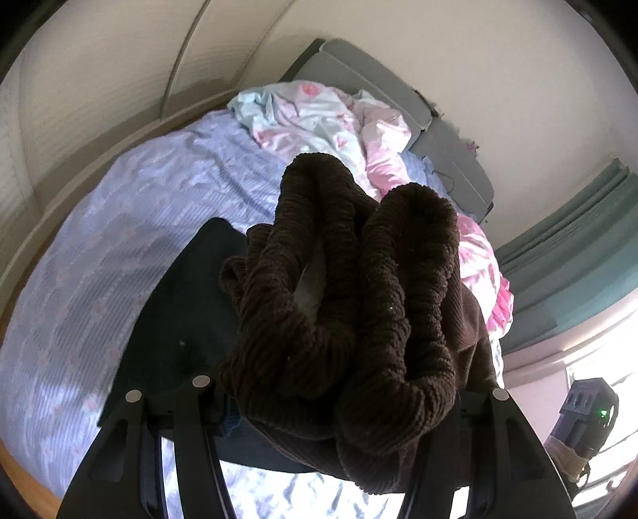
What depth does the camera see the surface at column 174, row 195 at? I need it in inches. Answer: 15.5 in
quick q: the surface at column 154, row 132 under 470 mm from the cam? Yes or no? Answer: no
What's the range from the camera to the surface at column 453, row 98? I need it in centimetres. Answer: 126.7 cm
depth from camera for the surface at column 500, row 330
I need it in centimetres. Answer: 87.3 cm
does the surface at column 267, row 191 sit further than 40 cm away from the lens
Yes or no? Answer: yes
